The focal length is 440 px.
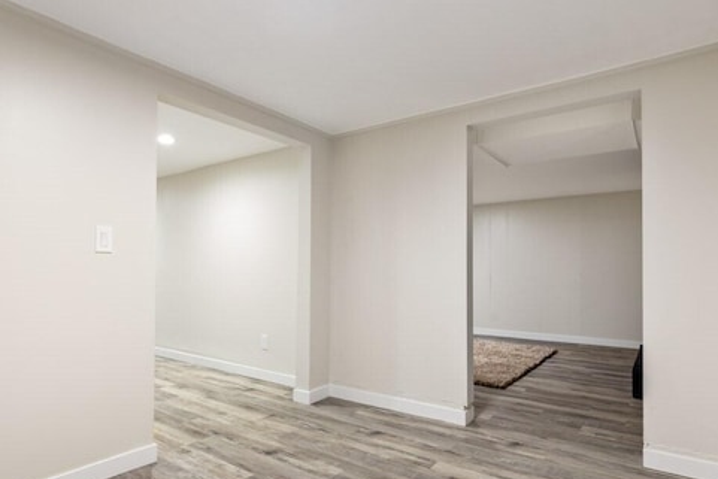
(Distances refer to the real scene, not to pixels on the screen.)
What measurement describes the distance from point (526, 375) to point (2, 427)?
14.6ft

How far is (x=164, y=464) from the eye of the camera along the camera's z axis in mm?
2239

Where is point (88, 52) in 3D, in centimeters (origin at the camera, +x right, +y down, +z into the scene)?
(-134, -92, 213)

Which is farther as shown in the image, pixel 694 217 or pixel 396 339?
pixel 396 339

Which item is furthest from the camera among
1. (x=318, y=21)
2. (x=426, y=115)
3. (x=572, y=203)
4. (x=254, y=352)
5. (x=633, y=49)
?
(x=572, y=203)

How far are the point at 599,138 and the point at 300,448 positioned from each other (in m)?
3.03

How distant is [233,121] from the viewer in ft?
9.66

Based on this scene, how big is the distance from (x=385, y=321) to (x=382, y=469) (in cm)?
129

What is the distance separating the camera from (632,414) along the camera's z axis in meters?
3.38

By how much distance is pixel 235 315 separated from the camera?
443cm

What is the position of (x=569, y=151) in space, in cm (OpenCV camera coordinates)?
(174, -72, 389)

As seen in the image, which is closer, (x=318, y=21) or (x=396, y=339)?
(x=318, y=21)

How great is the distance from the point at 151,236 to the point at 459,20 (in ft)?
6.20

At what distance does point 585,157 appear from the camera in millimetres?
4681

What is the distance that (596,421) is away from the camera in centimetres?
321

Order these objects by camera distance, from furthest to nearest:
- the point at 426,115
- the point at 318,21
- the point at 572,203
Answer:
the point at 572,203
the point at 426,115
the point at 318,21

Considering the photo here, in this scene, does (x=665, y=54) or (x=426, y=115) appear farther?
(x=426, y=115)

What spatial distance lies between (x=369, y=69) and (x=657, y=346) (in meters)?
2.18

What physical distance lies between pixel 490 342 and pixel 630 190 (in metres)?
2.91

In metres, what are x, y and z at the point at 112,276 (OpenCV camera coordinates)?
(-1.27, 0.19, 2.15)

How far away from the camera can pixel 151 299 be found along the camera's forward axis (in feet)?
7.66

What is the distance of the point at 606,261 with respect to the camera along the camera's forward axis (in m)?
6.76

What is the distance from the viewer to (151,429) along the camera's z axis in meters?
2.28
